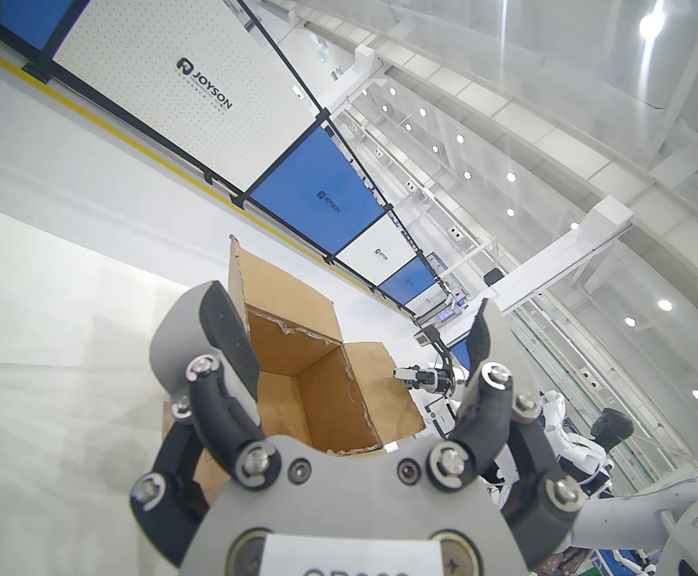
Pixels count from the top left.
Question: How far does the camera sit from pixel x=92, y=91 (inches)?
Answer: About 55.8 inches.

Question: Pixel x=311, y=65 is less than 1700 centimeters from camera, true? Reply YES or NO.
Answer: YES

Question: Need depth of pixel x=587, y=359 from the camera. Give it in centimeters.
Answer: Approximately 706.0 centimeters.

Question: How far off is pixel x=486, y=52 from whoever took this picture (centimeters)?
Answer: The depth is 656.1 centimeters.

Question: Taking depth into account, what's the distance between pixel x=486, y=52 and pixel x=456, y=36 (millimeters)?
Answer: Somewhere around 1066 millimeters.

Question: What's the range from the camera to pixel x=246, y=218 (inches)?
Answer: 91.7 inches, roughly.

